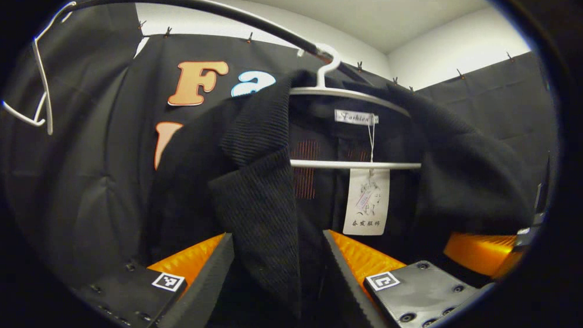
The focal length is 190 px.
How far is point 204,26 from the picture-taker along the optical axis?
0.913 meters

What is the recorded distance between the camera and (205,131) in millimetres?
204

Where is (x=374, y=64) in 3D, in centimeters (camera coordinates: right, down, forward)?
(110.2, -140.1, 191.4)

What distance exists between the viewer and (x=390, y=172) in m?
0.192

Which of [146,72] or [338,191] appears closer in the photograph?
[338,191]

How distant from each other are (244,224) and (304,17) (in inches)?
94.28

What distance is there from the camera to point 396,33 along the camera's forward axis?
162.1 centimetres

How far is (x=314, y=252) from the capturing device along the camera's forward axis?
0.631 feet

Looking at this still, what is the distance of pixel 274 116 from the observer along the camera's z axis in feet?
0.587

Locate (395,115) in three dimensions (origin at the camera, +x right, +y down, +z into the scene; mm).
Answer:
(127, -63, 196)

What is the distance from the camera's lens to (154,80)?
2.320ft

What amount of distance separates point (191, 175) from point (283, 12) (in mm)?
2273

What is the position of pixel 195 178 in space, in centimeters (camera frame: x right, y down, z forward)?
(-10.4, 2.0, 18.4)

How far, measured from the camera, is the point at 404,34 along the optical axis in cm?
160.6

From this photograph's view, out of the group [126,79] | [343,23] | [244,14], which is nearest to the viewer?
[244,14]

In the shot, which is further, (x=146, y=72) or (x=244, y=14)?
(x=146, y=72)

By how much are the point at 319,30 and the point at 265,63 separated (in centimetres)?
130.4

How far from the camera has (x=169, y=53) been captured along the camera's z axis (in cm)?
72.9

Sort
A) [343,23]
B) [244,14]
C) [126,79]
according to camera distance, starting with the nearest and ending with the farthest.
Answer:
[244,14] < [126,79] < [343,23]

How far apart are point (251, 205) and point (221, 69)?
96.9 cm

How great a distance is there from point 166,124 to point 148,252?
0.754 metres

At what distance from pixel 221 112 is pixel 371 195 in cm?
20.9

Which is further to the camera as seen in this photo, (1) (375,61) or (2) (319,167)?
(1) (375,61)
